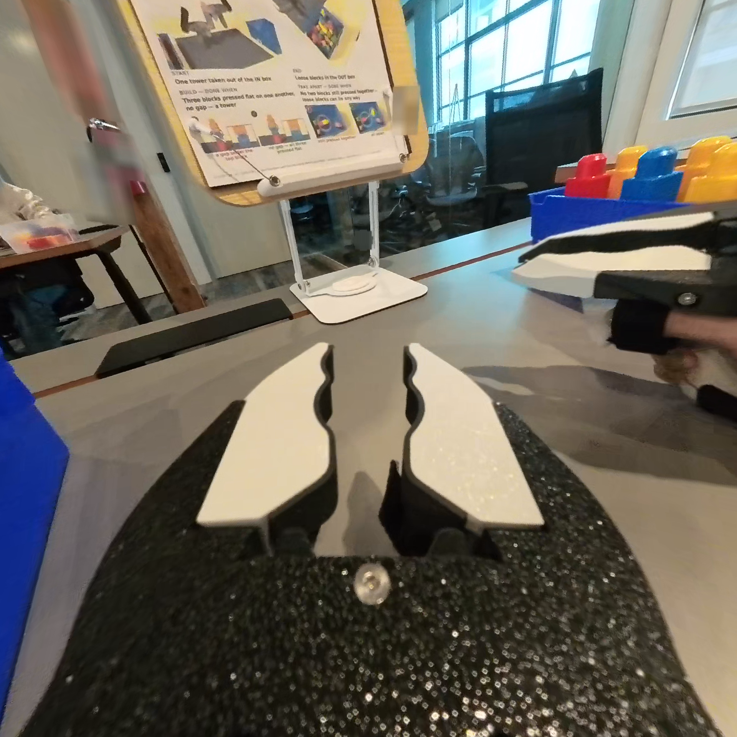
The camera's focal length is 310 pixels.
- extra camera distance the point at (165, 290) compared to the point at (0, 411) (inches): 86.5
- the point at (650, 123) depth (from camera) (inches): 120.1
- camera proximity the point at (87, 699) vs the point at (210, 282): point at (87, 699)
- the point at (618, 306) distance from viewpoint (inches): 6.5
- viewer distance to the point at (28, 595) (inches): 6.5
